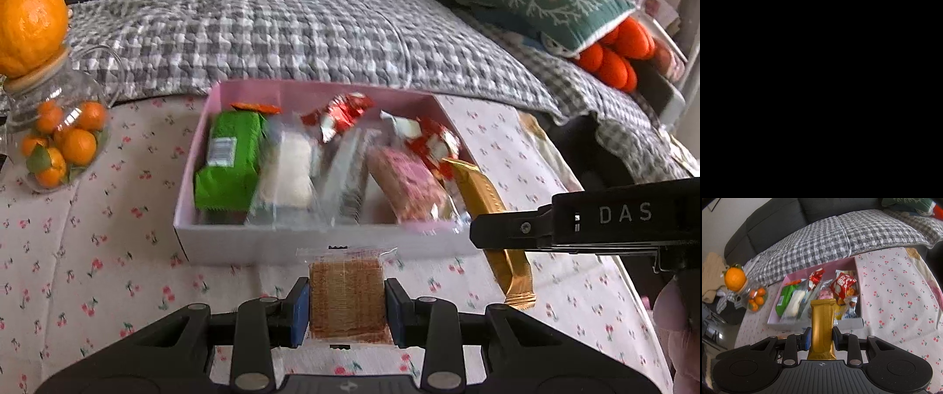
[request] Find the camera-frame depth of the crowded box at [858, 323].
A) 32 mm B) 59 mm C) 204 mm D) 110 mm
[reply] C)
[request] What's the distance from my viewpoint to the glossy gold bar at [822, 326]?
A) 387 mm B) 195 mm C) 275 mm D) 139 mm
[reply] D)
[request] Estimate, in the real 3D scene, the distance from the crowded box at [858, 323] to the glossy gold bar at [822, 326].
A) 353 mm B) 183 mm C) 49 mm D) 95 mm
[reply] D)
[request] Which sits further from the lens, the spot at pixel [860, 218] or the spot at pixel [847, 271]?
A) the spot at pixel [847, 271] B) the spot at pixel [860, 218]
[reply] B)
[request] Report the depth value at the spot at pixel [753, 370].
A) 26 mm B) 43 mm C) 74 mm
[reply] B)
